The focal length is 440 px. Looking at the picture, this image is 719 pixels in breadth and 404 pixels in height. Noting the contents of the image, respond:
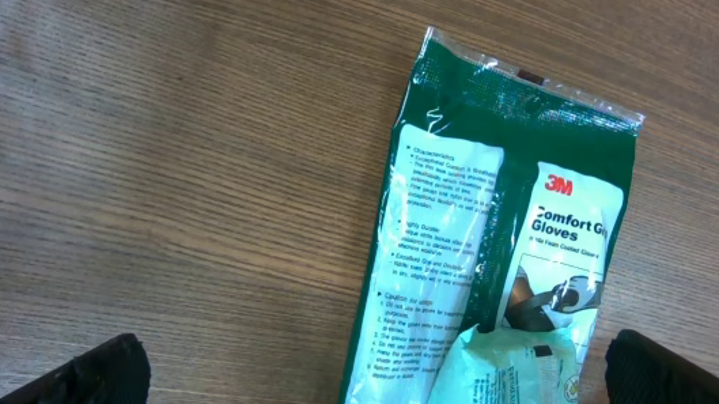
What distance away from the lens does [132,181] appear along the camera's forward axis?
187mm

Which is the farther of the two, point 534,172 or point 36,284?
point 534,172

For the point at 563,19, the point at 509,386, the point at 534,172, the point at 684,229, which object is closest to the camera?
the point at 509,386

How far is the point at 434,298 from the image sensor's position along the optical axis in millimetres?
200

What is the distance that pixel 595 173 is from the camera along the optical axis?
218 millimetres

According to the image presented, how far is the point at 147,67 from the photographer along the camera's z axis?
188 millimetres

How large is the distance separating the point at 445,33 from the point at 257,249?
137 mm

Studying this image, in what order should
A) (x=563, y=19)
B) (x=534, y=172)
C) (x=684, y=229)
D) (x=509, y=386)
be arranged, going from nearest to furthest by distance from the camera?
(x=509, y=386), (x=534, y=172), (x=563, y=19), (x=684, y=229)

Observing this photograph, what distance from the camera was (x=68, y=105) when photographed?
0.182 meters

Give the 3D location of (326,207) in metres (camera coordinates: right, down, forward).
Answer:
(-0.015, 0.003, 0.205)

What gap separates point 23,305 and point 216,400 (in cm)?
8.6

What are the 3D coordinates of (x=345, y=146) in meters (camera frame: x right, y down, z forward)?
(-0.006, -0.026, 0.206)

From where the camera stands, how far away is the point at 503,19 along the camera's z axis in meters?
0.223

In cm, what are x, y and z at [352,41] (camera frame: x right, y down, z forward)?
(-0.3, -7.5, 20.7)

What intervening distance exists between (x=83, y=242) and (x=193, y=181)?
1.93 inches

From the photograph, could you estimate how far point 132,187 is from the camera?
187 mm

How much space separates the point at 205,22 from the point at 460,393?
0.625 ft

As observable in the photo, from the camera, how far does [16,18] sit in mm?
178

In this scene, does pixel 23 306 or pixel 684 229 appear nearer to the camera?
pixel 23 306

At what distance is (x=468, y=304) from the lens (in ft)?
0.678

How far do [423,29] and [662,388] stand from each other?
0.186 m

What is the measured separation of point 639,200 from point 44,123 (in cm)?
29.4
